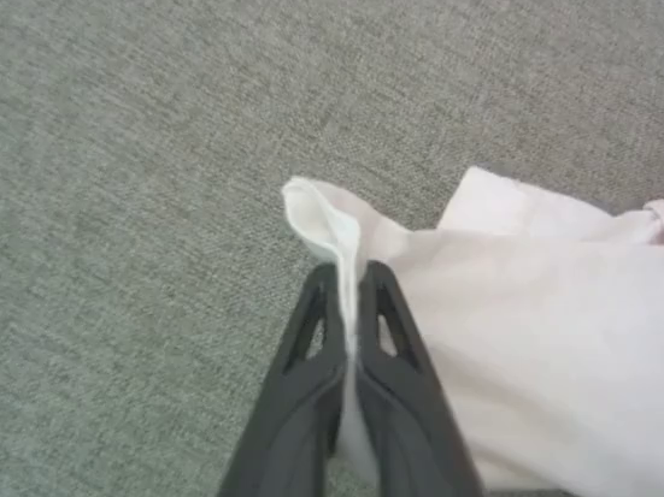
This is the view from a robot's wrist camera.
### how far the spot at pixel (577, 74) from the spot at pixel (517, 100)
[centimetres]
The spot at pixel (577, 74) and the spot at pixel (517, 100) sit about 2.3 cm from each other.

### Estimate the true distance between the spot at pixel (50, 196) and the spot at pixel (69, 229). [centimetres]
The Euclidean distance from the spot at pixel (50, 196) to the spot at pixel (69, 229) measures 0.8 cm.

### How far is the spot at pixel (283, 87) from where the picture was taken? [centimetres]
The image puts the spot at pixel (283, 87) at a depth of 14.1 cm.

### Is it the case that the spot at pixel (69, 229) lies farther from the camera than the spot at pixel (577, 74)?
No.

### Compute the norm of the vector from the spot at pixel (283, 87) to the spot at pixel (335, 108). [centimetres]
The straight-line distance between the spot at pixel (283, 87) and the spot at pixel (335, 108) is 1.3 cm.

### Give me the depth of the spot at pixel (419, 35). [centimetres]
As far as I can tell, the spot at pixel (419, 35) is 15.3 cm from the camera.

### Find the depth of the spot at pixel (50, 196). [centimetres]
As far as I can tell, the spot at pixel (50, 196) is 12.8 cm from the camera.

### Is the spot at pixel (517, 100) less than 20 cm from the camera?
Yes.

